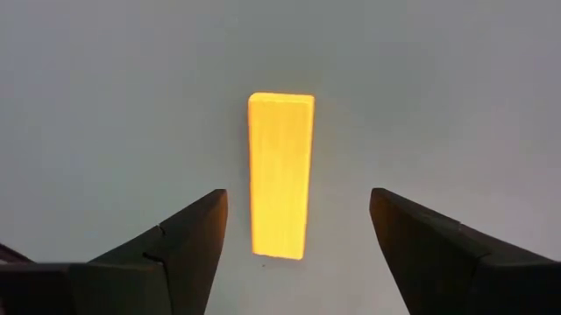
Q: How far left or right should I steer the arm to line up with the yellow block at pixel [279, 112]? Report lengths in centimetres.
A: 1.1 cm to the left
